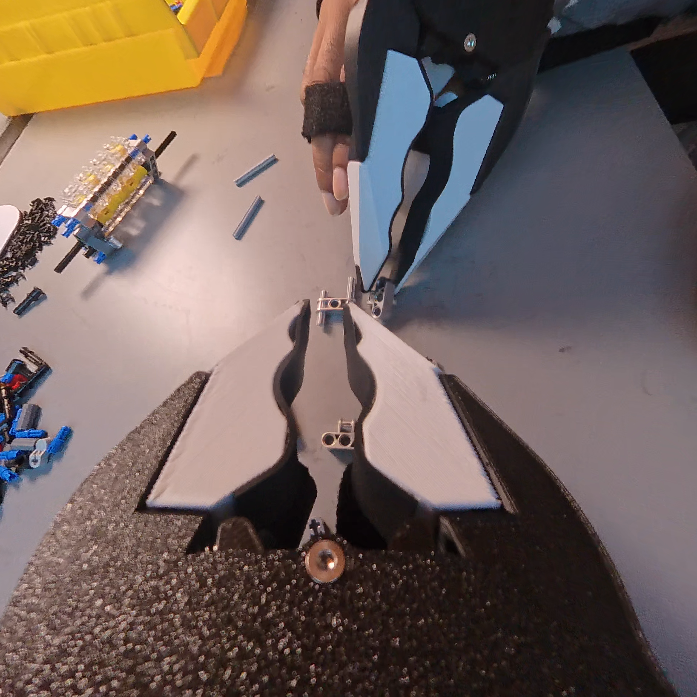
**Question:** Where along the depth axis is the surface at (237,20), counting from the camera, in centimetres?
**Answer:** 38.2 cm from the camera.

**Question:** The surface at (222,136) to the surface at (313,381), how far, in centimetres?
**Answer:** 25.3 cm or so.

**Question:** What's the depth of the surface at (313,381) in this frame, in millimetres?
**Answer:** I'd estimate 189 mm.

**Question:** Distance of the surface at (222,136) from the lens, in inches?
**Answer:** Around 11.8 in.

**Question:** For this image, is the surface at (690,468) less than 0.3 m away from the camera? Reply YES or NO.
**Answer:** YES

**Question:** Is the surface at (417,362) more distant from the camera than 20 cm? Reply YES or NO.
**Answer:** NO

